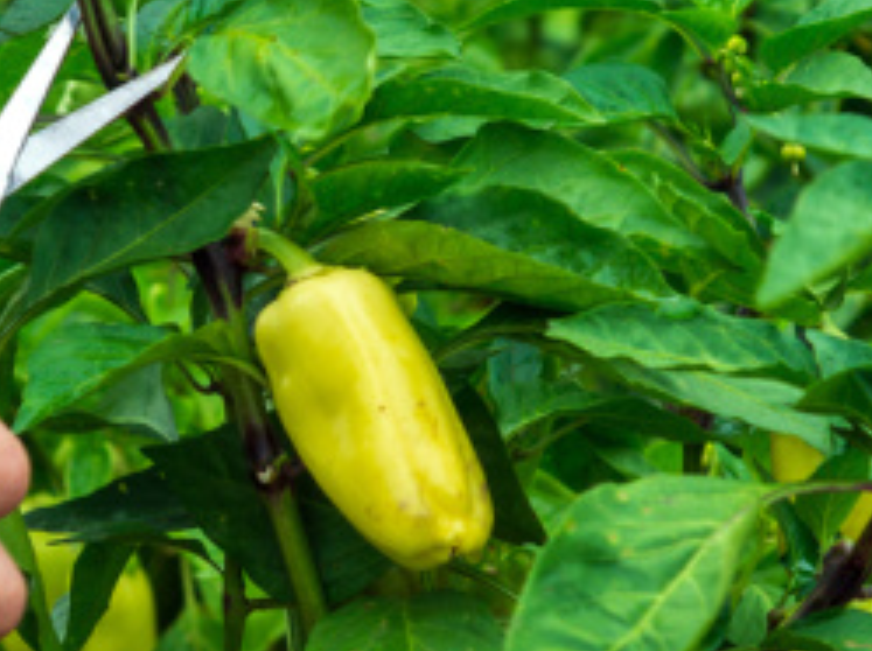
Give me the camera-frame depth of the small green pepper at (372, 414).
0.769 m.
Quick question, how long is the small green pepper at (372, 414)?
0.078 m.
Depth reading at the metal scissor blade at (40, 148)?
0.824 m.
